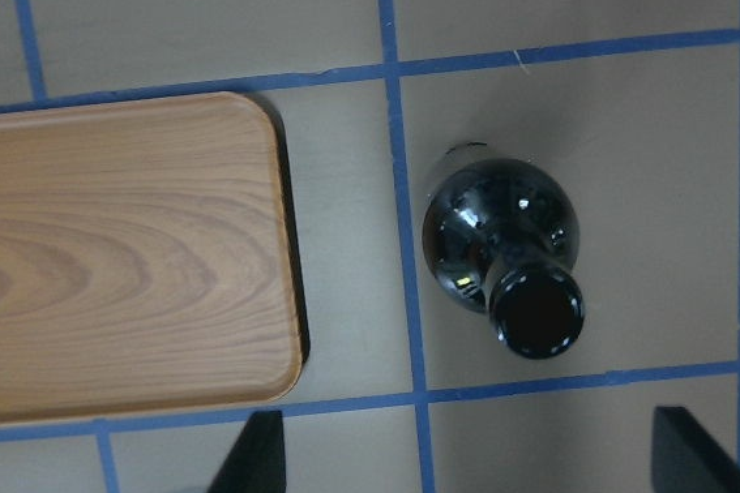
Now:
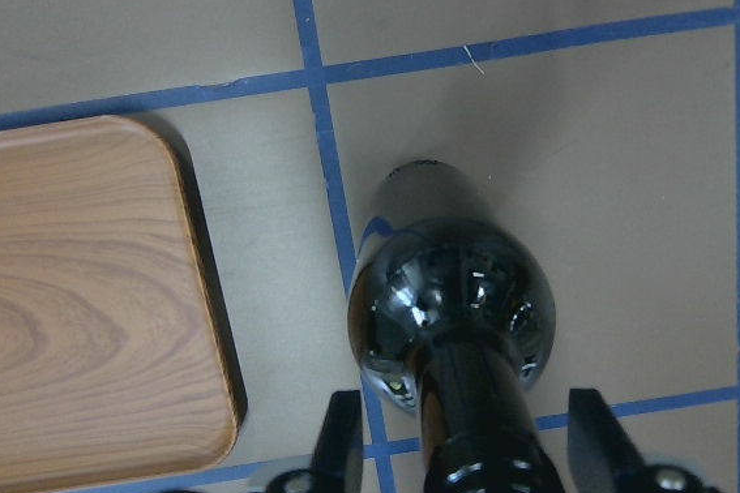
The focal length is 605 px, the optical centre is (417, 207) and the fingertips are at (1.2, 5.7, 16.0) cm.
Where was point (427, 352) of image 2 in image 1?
[484, 248]
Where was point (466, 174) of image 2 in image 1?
[510, 154]
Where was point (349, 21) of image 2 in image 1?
[422, 26]
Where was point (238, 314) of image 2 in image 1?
[310, 267]
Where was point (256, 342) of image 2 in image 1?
[323, 292]
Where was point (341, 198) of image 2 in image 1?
[404, 172]
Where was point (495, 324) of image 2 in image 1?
[537, 225]
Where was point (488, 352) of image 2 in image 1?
[533, 245]
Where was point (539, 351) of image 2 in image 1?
[566, 262]
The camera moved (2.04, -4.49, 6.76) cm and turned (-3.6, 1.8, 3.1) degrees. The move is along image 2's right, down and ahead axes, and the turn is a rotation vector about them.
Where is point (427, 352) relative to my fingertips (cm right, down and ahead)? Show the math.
Match in image 1: (484, 248)
Lens distortion: small
Without the rotation = (484, 248) rotated by (3.6, -1.8, -3.1) degrees = (466, 207)
Shift in y = 207 - 352 = -145 px
Pixels from centre = 207 - 207 = 0 px
Depth = (focal length × move down - pixels from centre × move ahead) / shift = (605 × (-4.49) - 0 × 6.76) / (-145) = (-2716.45 - 0) / (-145) = -2716.45 / (-145) = 18.7 cm
Right of the camera = (x - centre x) × depth / focal length = (427 - 417) × 18.7 / 605 = 0.3 cm
Down from the camera = (y - centre y) × depth / focal length = (352 - 207) × 18.7 / 605 = 4.5 cm
From the fingertips = (right, down, depth) - fingertips = (0.3, 4.5, 18.7) - (1.2, 5.7, 16.0) = (-0.9, -1.2, 2.7) cm
Would the fingertips close on that exact spot? no
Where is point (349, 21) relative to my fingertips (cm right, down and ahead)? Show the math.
Match in image 1: (422, 26)
Lens distortion: small
Without the rotation = (422, 26) rotated by (3.6, -1.8, -3.1) degrees = (392, -16)
Shift in x = 392 - 349 = 43 px
Pixels from centre = 392 - 417 = -25 px
Depth = (focal length × move right - pixels from centre × move ahead) / shift = (605 × 2.04 - (-25) × 6.76) / 43 = (1234.2 - (-169)) / 43 = 1403.2 / 43 = 32.6 cm
Right of the camera = (x - centre x) × depth / focal length = (349 - 417) × 32.6 / 605 = -3.7 cm
Down from the camera = (y - centre y) × depth / focal length = (21 - 207) × 32.6 / 605 = -10.0 cm
From the fingertips = (right, down, depth) - fingertips = (-3.7, -10.0, 32.6) - (1.2, 5.7, 16.0) = (-4.9, -15.7, 16.6) cm
Would the fingertips close on that exact spot? no
